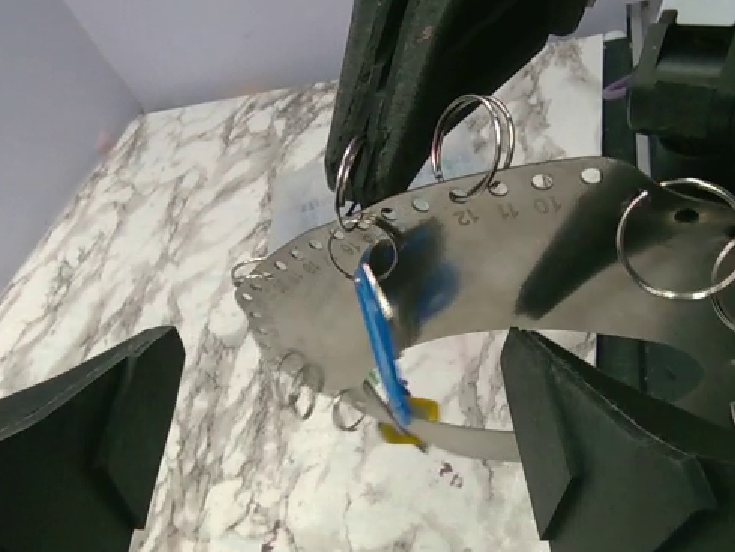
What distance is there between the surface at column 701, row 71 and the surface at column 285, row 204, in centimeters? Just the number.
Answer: 41.7
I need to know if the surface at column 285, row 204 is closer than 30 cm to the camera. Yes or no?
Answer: no
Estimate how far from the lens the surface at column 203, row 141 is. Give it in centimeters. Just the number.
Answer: 81.6
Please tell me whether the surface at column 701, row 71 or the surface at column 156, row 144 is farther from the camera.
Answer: surface at column 156, row 144
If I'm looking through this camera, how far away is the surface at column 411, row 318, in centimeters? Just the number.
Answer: 16.0
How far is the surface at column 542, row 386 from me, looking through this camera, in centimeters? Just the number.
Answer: 12.7
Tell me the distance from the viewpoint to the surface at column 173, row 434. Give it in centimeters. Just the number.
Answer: 50.0
